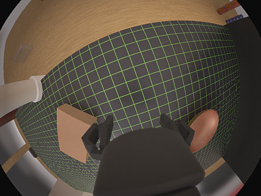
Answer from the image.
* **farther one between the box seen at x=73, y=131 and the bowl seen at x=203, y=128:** The bowl.
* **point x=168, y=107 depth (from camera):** 202 mm.
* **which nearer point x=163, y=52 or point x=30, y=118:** Point x=163, y=52.
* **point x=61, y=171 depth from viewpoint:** 309 mm.
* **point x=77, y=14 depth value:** 689 mm.
